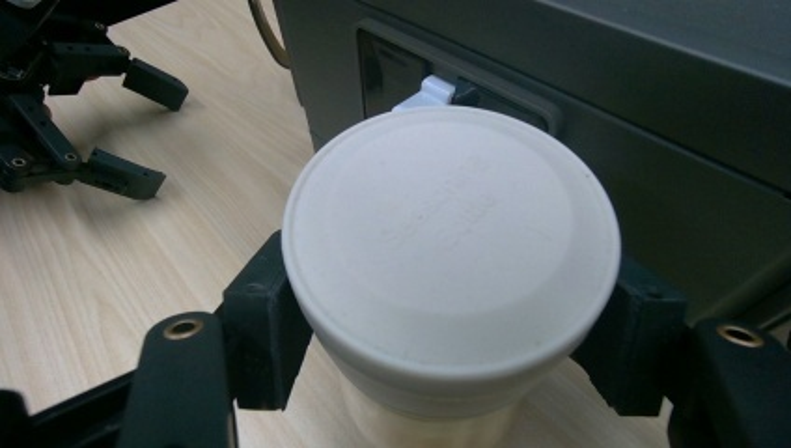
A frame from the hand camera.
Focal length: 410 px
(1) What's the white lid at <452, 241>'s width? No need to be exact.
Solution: approximately 5 centimetres
